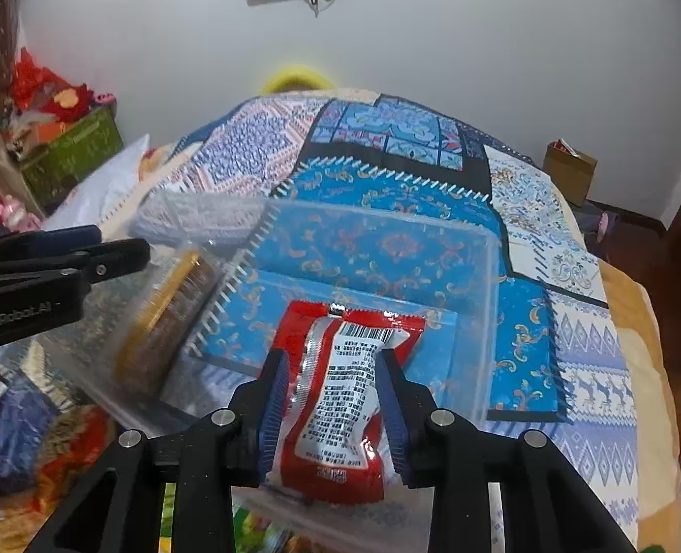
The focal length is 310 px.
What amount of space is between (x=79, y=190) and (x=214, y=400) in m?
0.972

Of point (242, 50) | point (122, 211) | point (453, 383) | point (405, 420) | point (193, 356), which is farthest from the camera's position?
point (242, 50)

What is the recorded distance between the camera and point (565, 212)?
0.331m

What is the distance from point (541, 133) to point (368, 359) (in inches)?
54.37

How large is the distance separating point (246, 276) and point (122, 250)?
0.124 metres

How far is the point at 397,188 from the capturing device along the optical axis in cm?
31.6

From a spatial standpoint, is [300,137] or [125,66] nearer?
[300,137]

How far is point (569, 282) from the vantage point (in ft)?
0.734

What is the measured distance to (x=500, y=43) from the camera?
80.8cm

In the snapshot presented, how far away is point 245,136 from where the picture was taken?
375mm

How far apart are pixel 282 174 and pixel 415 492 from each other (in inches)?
12.86

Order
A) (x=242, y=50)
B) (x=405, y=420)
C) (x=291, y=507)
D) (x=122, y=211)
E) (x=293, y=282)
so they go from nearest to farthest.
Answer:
(x=405, y=420) → (x=291, y=507) → (x=293, y=282) → (x=122, y=211) → (x=242, y=50)

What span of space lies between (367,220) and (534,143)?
4.365 ft

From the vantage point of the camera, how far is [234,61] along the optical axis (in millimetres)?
999

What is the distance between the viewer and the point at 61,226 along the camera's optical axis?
611 millimetres

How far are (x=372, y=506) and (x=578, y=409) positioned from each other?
0.140 meters

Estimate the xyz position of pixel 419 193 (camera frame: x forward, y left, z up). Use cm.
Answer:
(31.0, -8.1, 8.6)

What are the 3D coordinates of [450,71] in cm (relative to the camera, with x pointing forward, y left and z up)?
(94.7, -41.7, 76.8)

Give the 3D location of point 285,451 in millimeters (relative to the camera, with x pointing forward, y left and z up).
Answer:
(130, 25, -82)

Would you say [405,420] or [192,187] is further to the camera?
[192,187]

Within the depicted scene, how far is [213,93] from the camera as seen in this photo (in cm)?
110.4

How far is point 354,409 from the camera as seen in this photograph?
139mm

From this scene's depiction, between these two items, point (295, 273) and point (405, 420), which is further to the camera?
point (295, 273)
